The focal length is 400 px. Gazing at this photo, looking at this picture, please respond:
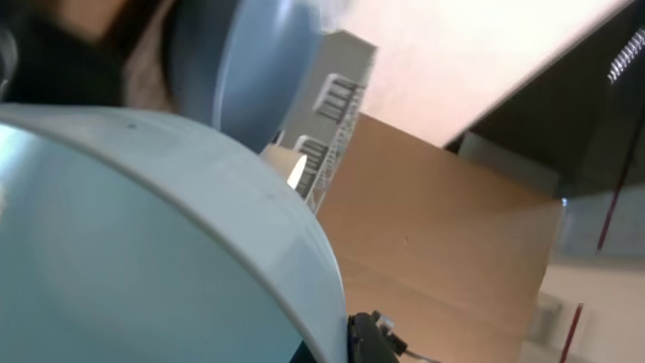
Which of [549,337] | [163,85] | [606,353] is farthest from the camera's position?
[549,337]

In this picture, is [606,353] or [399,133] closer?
[399,133]

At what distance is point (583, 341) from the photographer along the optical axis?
2.897m

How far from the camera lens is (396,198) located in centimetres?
119.2

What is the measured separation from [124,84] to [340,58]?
1.382ft

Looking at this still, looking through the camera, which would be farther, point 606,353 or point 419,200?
point 606,353

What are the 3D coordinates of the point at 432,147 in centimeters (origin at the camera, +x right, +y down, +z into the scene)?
(33.9, -10.3, 121.6)

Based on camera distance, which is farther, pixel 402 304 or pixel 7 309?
pixel 402 304

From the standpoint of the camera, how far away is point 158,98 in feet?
0.874

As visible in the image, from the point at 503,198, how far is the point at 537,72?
0.641 m

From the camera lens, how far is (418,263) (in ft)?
3.874

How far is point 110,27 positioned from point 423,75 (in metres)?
0.722

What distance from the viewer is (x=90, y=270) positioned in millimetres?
121

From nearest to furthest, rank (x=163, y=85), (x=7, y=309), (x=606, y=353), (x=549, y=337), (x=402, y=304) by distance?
(x=7, y=309) < (x=163, y=85) < (x=402, y=304) < (x=606, y=353) < (x=549, y=337)

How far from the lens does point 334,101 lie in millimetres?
537

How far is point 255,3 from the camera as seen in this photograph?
340 millimetres

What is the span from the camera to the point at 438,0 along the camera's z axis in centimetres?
59.8

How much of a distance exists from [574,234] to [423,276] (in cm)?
250.1

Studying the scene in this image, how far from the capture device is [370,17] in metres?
0.709

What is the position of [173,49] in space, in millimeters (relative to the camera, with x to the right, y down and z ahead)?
(-87, -77, 237)

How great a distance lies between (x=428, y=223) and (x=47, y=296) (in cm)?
115.3

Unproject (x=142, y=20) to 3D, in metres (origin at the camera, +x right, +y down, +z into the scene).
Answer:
(-0.096, -0.087, 0.219)
